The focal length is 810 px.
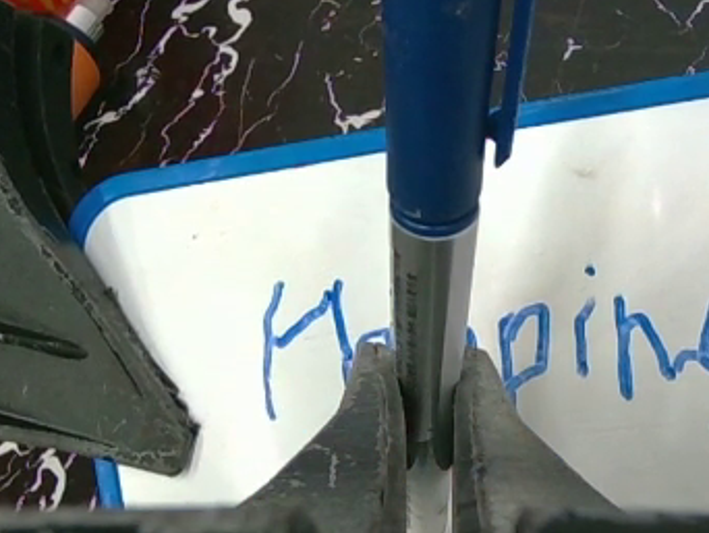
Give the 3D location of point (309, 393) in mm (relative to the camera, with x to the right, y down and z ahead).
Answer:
(-10, 30, 193)

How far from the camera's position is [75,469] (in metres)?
0.350

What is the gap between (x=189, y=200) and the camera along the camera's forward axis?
198mm

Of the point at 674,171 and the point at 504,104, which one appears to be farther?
the point at 674,171

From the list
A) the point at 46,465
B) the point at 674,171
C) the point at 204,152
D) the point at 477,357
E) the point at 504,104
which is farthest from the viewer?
the point at 204,152

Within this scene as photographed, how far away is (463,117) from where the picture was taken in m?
0.079

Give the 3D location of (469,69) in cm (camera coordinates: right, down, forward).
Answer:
(1.1, -1.8, 7.5)

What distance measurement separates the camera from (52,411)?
0.662 ft

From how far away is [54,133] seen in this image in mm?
220

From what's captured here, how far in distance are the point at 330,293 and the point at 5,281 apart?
0.076 metres

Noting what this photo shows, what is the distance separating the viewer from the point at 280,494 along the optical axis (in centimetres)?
8.5

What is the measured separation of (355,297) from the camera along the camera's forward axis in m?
0.188

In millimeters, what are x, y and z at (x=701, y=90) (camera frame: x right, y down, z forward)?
(73, -37, 164)

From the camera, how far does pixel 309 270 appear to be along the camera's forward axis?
191 millimetres

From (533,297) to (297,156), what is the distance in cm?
6.3

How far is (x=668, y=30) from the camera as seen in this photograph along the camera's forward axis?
15.76 inches

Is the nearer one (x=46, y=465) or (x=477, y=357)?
(x=477, y=357)

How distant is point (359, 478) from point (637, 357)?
101mm

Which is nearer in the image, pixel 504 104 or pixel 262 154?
pixel 504 104

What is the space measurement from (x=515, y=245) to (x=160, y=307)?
8.7 centimetres

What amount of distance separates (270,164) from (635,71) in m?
0.264

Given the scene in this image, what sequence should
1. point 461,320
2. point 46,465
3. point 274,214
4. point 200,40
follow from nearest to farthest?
point 461,320, point 274,214, point 46,465, point 200,40
